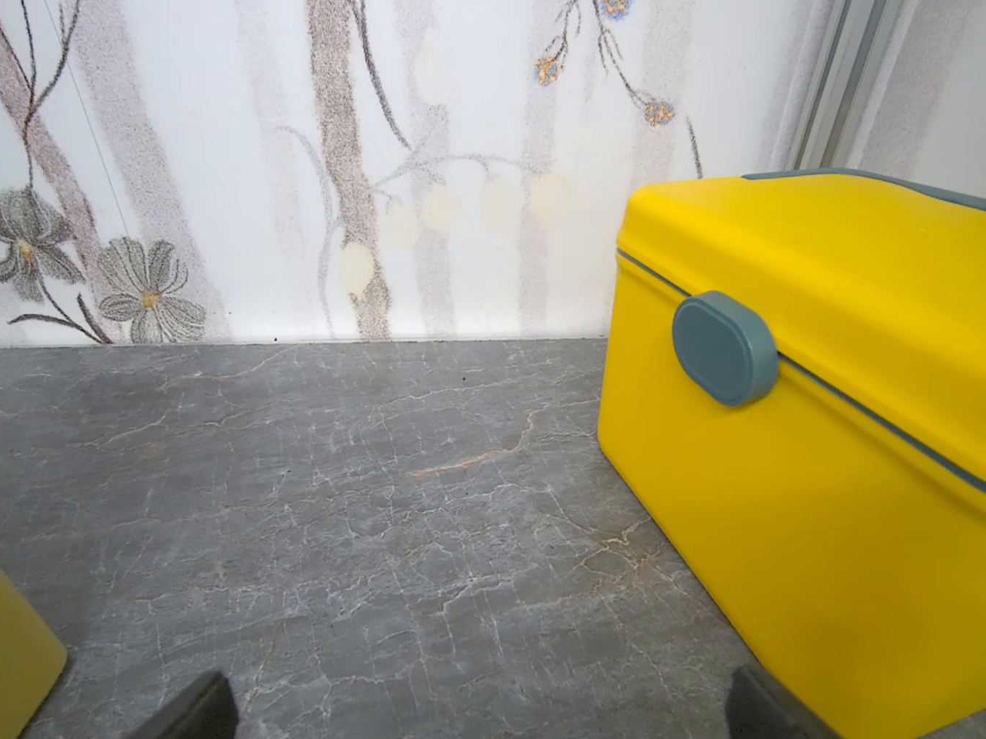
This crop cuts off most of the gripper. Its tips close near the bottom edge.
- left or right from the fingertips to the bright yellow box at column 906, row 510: right
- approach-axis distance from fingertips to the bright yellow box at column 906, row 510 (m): 0.063
